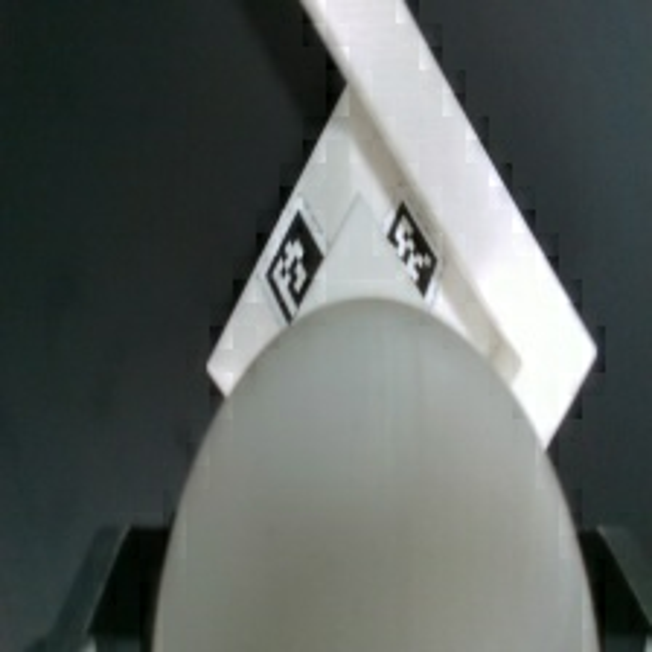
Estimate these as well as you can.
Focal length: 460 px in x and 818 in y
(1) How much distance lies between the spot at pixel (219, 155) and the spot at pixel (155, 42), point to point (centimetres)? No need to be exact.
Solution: 3cm.
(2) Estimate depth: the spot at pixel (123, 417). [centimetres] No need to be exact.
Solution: 20cm.
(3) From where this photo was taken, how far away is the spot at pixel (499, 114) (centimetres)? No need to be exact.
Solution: 19cm.
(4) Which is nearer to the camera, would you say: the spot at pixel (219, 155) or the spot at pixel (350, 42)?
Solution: The spot at pixel (350, 42).
